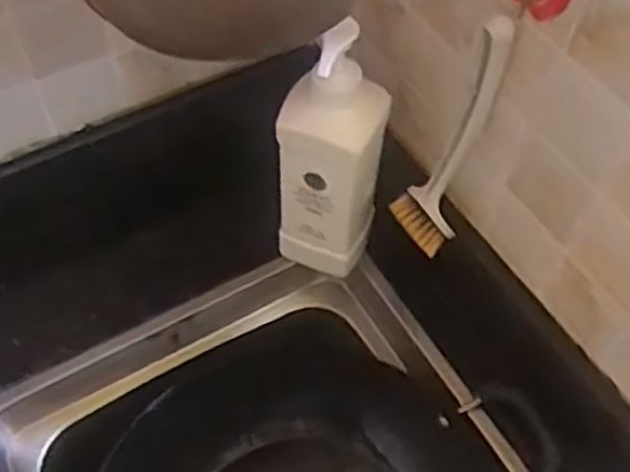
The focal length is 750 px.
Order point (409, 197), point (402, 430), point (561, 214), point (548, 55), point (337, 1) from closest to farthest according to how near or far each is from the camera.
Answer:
1. point (337, 1)
2. point (548, 55)
3. point (561, 214)
4. point (409, 197)
5. point (402, 430)

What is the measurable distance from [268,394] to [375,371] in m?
0.101

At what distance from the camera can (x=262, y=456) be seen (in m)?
0.716

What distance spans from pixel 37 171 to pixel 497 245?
0.443 meters

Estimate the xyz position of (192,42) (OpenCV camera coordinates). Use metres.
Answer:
(-0.071, -0.112, 0.434)

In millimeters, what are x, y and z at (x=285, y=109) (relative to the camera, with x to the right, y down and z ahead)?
(-24, -103, 611)

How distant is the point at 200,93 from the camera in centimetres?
77.1

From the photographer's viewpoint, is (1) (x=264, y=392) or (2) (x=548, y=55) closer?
(2) (x=548, y=55)

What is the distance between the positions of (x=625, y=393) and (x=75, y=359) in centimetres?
48.0

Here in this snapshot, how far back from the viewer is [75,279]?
80.2 cm

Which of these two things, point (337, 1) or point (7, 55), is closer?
point (337, 1)

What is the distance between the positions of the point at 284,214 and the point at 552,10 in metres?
0.309

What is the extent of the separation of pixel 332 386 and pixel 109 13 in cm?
41.2

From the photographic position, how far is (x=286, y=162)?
25.52 inches

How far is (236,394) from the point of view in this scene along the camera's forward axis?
0.691 meters

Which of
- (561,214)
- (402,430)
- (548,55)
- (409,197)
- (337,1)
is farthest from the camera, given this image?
(402,430)

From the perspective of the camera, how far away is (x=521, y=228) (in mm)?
643

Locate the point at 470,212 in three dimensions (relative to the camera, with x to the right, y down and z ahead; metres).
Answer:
(0.138, -0.021, 0.672)

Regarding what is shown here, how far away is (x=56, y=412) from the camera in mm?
710

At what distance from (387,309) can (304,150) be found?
21.8 cm

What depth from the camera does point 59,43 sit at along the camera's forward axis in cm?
65.3

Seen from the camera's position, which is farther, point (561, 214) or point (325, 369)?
point (325, 369)

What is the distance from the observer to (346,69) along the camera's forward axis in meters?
0.590
